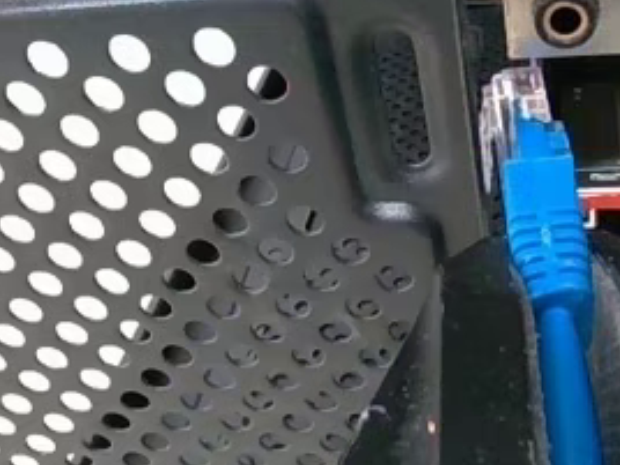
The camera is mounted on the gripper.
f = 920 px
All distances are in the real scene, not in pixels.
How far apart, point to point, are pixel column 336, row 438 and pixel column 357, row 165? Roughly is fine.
2 inches

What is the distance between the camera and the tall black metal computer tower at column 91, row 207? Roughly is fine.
5 inches

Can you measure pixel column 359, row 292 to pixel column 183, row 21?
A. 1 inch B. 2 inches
B.

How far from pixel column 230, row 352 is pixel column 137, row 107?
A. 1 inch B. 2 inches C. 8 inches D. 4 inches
B.

